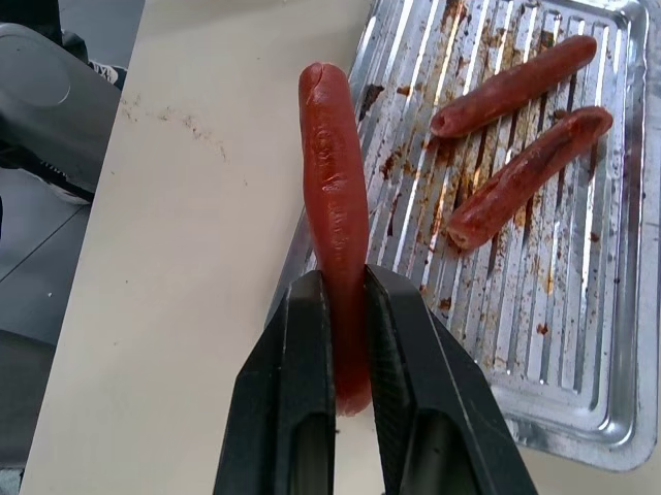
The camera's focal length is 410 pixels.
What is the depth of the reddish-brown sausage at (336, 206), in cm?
10.3
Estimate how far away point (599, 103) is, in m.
0.194
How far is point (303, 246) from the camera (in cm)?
16.5
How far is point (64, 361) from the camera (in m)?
0.147
